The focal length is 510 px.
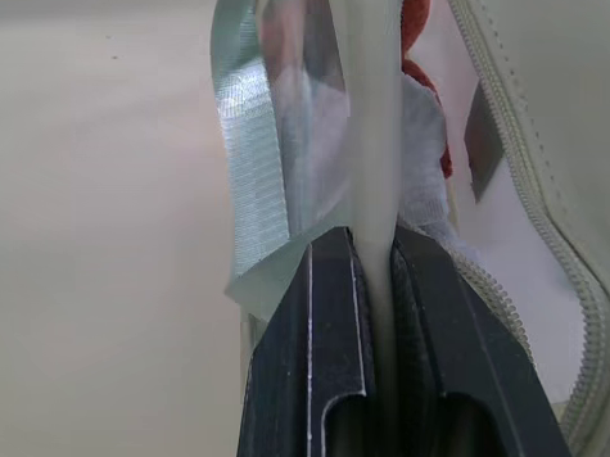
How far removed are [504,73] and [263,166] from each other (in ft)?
0.29

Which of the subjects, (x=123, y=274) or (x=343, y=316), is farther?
(x=123, y=274)

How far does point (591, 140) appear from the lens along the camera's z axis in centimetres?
9.6

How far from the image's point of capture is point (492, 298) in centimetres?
7.7

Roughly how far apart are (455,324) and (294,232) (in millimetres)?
99

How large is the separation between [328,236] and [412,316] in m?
0.02

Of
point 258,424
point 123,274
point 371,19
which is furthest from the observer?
point 123,274

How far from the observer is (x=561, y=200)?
91 mm

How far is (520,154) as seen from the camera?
0.09 meters

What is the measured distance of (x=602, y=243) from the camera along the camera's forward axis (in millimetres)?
88

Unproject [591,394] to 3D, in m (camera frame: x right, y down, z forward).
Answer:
(0.042, 0.024, 0.073)

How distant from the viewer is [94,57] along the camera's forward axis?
0.929 ft

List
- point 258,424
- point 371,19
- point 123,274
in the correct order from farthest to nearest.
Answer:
point 123,274 → point 371,19 → point 258,424

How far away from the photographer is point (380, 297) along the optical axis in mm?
77

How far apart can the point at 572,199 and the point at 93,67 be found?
0.867 feet

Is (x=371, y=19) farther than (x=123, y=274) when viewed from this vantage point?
No

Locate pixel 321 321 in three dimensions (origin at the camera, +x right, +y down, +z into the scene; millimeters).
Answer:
(2, 12, 65)

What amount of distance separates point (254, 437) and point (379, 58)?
0.06 metres

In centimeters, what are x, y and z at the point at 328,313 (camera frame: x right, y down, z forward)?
(0.3, 1.1, 6.6)

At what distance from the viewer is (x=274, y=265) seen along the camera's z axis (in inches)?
4.43

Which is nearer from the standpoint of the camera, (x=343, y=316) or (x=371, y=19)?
(x=343, y=316)

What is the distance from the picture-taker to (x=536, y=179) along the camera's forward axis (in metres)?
0.09
